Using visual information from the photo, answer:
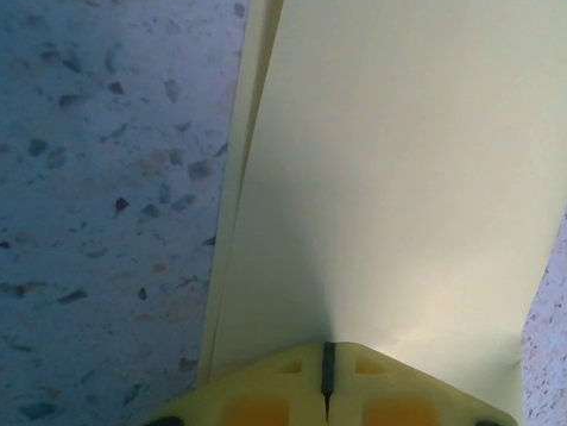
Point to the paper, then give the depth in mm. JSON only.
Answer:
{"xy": [416, 152], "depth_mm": 89}

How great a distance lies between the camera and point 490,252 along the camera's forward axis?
0.366 feet

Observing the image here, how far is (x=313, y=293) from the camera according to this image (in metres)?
0.09

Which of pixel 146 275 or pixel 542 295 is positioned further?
pixel 542 295

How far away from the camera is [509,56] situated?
0.09 metres

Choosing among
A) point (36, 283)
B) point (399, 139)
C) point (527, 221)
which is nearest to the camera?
point (36, 283)

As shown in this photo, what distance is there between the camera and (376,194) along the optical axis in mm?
87

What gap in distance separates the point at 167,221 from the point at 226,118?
0.057 ft

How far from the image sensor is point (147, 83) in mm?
62

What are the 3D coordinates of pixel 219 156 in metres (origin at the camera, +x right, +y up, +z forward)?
(-0.009, 0.008, 0.070)

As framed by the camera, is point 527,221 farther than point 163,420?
Yes

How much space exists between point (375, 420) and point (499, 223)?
0.06m

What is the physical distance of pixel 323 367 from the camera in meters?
0.08

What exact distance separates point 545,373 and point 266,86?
139mm

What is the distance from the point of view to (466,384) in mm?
125

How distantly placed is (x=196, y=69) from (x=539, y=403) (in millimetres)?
159

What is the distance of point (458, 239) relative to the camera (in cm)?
10.4

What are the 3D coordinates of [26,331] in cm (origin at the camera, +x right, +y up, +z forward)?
(-3.4, -1.6, 6.5)
